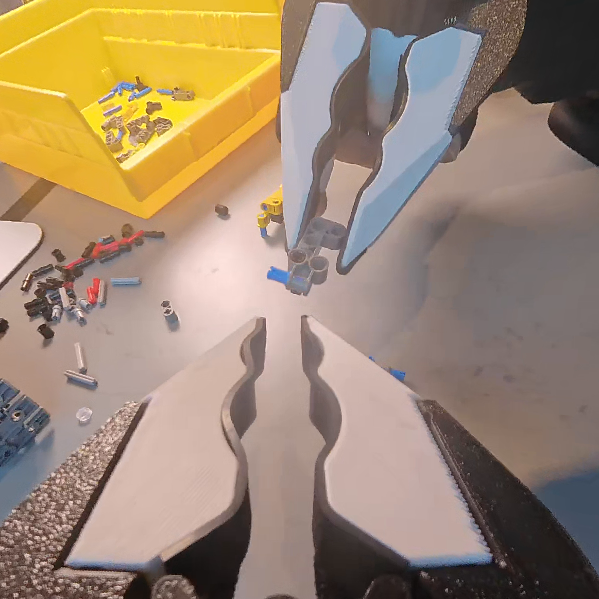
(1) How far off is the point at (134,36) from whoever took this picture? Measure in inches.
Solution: I'd say 20in.
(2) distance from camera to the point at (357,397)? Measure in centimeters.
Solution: Its depth is about 10cm.
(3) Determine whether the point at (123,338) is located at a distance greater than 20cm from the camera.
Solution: Yep.
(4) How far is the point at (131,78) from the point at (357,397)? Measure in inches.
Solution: Estimated: 23in.
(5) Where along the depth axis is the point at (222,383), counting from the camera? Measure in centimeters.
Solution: 10cm or so.
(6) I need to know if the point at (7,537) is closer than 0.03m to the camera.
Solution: Nope.
